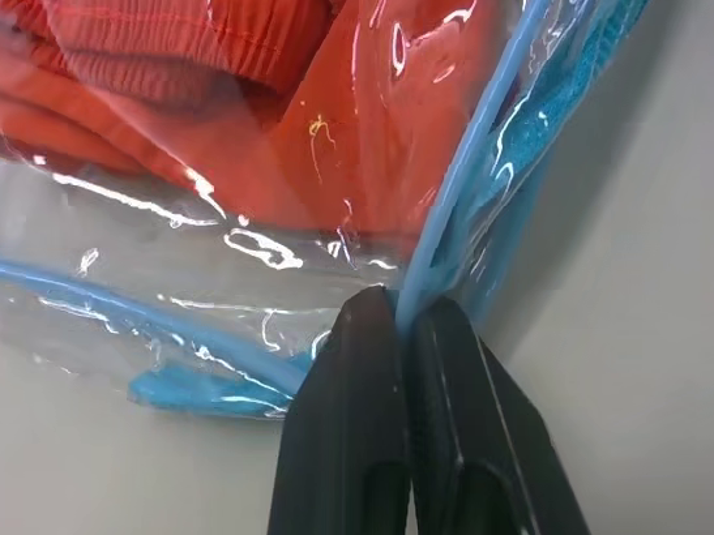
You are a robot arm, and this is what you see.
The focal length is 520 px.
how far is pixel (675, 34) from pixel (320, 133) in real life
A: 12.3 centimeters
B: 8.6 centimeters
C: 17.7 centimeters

B

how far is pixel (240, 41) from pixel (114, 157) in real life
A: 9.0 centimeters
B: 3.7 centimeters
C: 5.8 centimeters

C

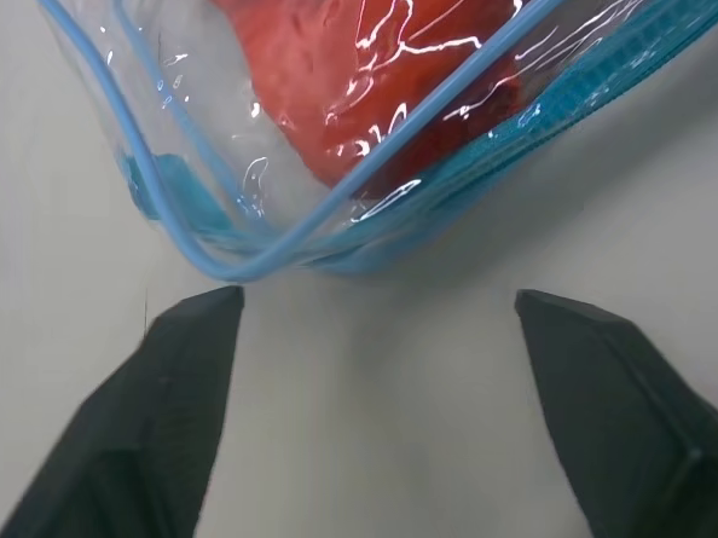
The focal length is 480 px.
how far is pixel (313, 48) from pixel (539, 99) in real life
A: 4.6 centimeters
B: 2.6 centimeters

A

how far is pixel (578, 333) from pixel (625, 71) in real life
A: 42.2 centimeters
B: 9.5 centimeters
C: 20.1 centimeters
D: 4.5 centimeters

D

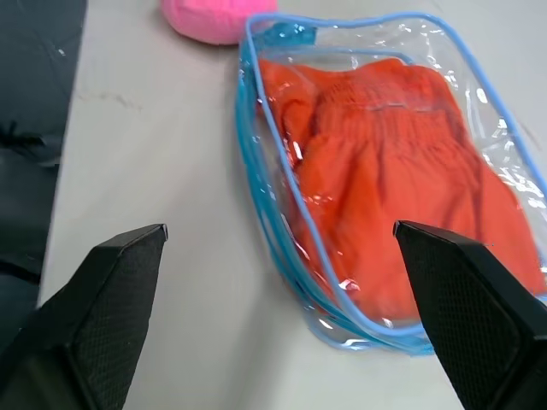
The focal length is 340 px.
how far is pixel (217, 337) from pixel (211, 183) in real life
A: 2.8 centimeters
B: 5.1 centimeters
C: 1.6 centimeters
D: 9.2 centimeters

D

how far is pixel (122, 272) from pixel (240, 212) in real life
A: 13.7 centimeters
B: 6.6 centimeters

A

